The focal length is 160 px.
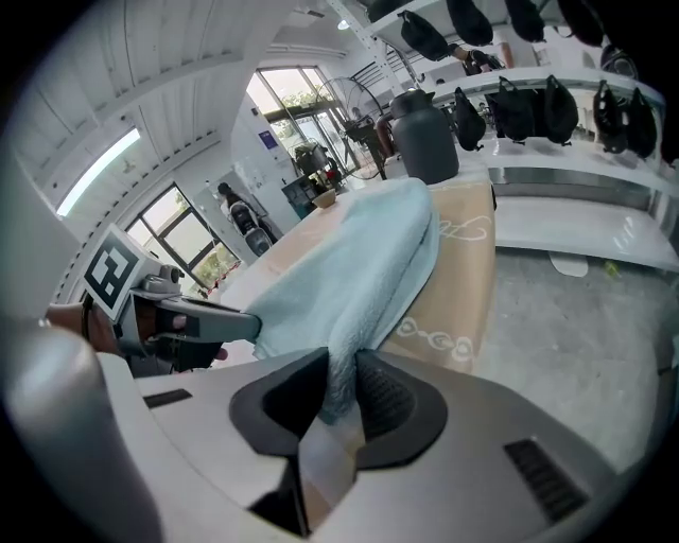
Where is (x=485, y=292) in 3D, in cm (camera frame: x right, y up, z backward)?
(13.0, -2.1, -11.6)

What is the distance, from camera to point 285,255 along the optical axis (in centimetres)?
46.4

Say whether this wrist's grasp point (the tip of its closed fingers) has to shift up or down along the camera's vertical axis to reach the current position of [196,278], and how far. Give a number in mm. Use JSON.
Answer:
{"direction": "down", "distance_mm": 132}

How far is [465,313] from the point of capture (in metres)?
0.114

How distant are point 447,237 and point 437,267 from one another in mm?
63

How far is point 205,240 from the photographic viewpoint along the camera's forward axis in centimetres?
255.1

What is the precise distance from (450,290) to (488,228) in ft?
0.373

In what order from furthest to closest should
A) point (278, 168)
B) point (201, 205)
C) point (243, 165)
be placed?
point (278, 168), point (243, 165), point (201, 205)

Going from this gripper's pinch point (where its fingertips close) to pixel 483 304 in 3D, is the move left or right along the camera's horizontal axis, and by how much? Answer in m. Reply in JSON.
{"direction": "right", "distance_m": 0.129}

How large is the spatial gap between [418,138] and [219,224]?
3102mm

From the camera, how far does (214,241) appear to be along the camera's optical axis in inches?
105.52

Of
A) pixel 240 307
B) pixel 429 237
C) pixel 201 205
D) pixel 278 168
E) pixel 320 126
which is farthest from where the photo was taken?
pixel 320 126

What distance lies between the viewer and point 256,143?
2745 mm

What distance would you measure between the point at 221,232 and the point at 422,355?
3199 mm

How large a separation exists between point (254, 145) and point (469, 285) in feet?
14.113

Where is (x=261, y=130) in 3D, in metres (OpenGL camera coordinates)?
(-1.852, 3.176, -2.747)

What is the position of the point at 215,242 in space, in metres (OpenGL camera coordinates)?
(-2.536, 0.537, -2.696)

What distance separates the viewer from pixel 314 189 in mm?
3665

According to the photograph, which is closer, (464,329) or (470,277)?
(464,329)

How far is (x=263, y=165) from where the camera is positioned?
9.678 ft

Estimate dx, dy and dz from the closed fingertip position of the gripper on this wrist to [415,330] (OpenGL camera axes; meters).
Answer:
(0.072, -0.002, -0.024)

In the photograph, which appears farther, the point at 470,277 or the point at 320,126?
the point at 320,126

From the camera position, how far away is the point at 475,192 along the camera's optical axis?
0.224m

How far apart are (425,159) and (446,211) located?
6.55 inches

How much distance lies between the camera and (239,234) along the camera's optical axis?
2.507 meters

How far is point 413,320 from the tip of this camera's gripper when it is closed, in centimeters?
8.0

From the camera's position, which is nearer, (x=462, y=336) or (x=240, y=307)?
(x=462, y=336)
